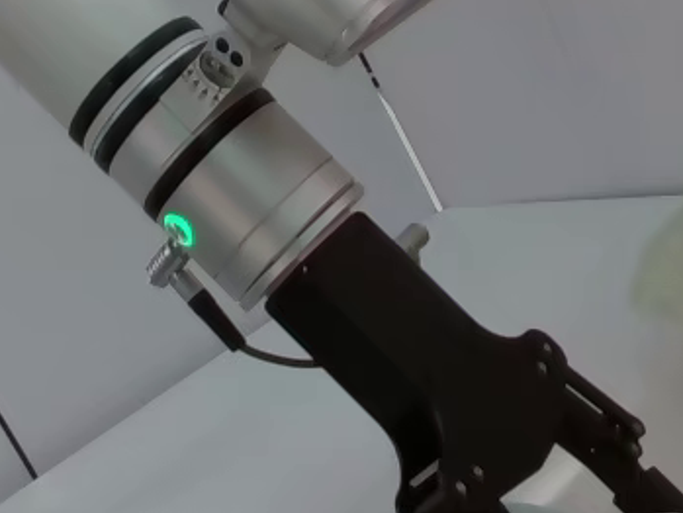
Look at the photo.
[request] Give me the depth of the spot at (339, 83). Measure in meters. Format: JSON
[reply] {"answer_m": 1.000}
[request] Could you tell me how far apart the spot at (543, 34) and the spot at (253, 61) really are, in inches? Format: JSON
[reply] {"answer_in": 18.6}
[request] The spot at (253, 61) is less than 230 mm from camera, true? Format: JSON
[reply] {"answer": false}
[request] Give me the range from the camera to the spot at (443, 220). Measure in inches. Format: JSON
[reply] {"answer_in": 39.7}
